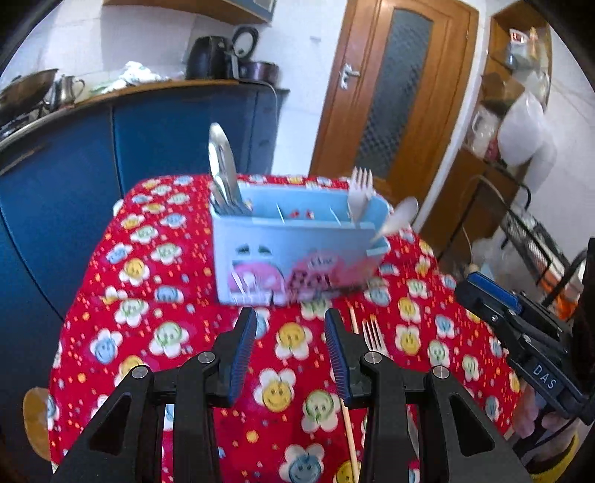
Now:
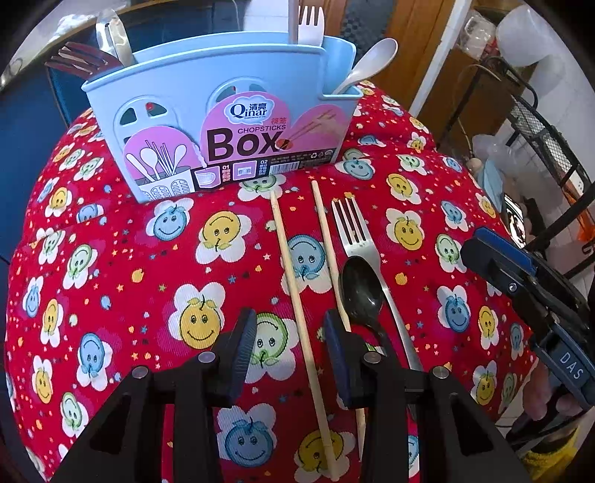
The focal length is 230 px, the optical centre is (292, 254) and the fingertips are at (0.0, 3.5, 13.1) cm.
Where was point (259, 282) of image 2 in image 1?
[317, 372]
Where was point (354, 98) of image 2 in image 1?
[384, 249]
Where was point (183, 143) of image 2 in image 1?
[275, 275]
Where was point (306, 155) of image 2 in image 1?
[346, 287]
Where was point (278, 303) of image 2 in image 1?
[328, 386]
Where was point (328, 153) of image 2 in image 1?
[360, 284]
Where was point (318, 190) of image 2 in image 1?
[354, 314]
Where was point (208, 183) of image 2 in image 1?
[280, 301]
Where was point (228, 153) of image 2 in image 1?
[300, 285]
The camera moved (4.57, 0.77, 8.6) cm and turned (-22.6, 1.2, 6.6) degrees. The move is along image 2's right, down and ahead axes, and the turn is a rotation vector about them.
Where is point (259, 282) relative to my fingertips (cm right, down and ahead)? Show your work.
Same point in image 1: (317, 372)
Lens distortion: too large to triangulate
Depth by eye ≈ 13.3 cm
Right of the camera = (x − centre x) × depth ÷ focal length = (259 − 292) × 13.3 ÷ 230 = -1.9 cm
Down from the camera = (y − centre y) × depth ÷ focal length = (282 − 254) × 13.3 ÷ 230 = 1.6 cm
Offset = (right, down, depth) − fingertips = (-1.9, 1.6, 13.3) − (0.0, 3.5, 13.1) = (-1.9, -1.9, 0.2) cm
Between the fingers? maybe
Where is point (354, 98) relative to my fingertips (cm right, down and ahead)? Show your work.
Same point in image 1: (384, 249)
Lens distortion: too large to triangulate
Depth by eye ≈ 13.8 cm
Right of the camera ≈ 4.7 cm
Down from the camera ≈ -11.6 cm
Offset = (right, down, depth) − fingertips = (4.7, -11.6, 13.8) − (0.0, 3.5, 13.1) = (4.7, -15.1, 0.7) cm
Between the fingers? no
